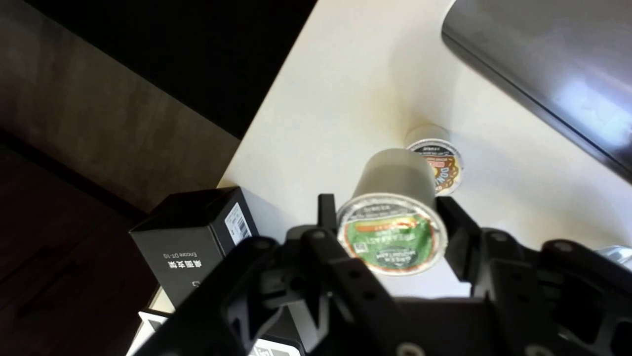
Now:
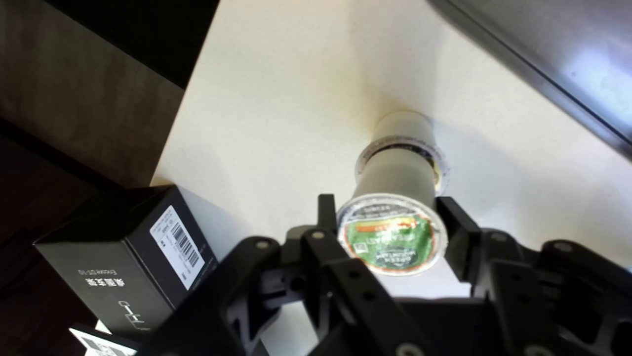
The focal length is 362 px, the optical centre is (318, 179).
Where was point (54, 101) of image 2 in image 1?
[78, 126]
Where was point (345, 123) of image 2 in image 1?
[382, 135]
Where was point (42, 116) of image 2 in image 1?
[66, 140]
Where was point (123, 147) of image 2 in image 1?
[141, 170]
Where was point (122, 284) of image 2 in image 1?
[199, 265]
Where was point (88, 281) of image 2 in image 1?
[169, 263]
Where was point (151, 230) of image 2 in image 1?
[225, 220]
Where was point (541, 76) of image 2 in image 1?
[532, 101]
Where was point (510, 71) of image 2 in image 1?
[508, 95]
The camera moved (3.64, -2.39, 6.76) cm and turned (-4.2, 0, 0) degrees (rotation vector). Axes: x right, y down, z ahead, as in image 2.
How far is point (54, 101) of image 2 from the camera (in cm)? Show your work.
Match in image 1: (78, 126)
Lens distortion: small
Without the rotation = (78, 126) rotated by (4.2, 0, 0) degrees = (75, 99)
Parallax in x = 75 - 54 = 21 px
Pixels from centre = 75 - 318 = -243 px
Depth = (focal length * move right - pixels from centre * move ahead) / parallax = (362 * 3.64 - (-243) * 6.76) / 21 = (1317.68 - (-1642.68)) / 21 = 2960.36 / 21 = 141.0 cm
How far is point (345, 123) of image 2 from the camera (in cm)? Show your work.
Match in image 1: (382, 135)
Lens distortion: small
Without the rotation = (382, 135) rotated by (4.2, 0, 0) degrees = (383, 108)
Parallax in x = 383 - 345 = 38 px
Pixels from centre = 383 - 318 = 65 px
Depth = (focal length * move right - pixels from centre * move ahead) / parallax = (362 * 3.64 - 65 * 6.76) / 38 = (1317.68 - 439.4) / 38 = 878.28 / 38 = 23.1 cm
